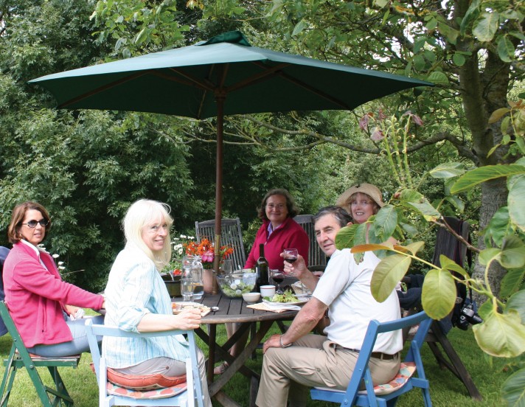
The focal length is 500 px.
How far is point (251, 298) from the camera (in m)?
2.746
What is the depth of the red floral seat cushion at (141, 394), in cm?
215.6
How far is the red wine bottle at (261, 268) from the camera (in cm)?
301.2
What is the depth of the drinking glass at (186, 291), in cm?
277.7
